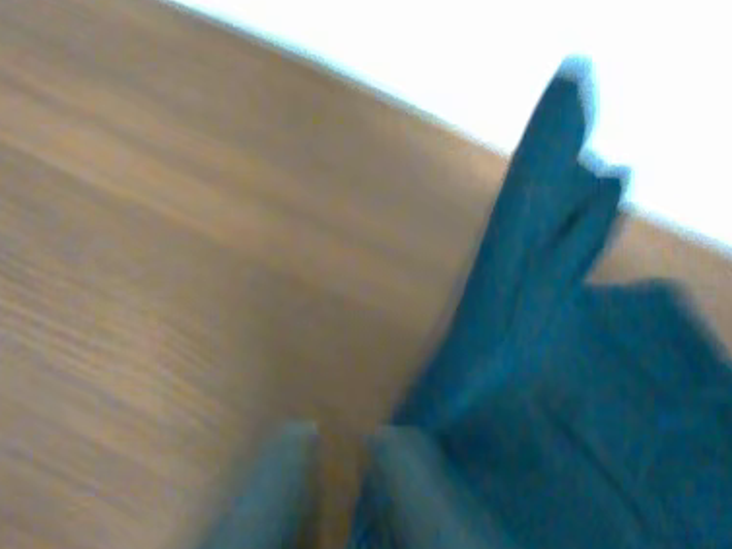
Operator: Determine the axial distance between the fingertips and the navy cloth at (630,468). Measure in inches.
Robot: Around 8.2 inches.
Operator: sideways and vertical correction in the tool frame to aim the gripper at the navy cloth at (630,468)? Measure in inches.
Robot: 6.8 inches to the right, then 8.6 inches down.
